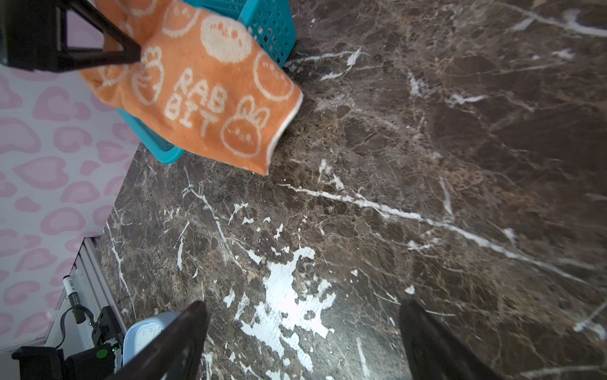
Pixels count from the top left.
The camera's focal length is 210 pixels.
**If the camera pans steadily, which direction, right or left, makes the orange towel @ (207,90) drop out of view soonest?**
Right.

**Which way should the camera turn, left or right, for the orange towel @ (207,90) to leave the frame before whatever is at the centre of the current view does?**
Right.

